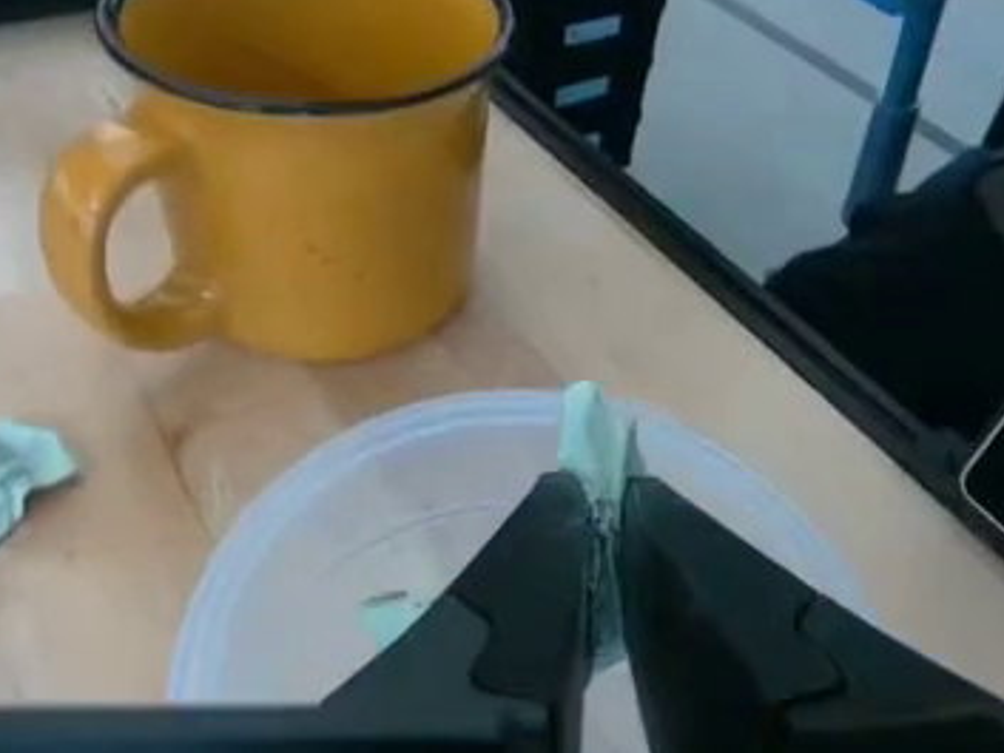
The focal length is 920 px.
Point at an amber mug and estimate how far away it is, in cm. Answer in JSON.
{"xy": [305, 44], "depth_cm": 28.9}
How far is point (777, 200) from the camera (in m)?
1.817
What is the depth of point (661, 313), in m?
0.317
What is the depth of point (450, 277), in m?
0.293
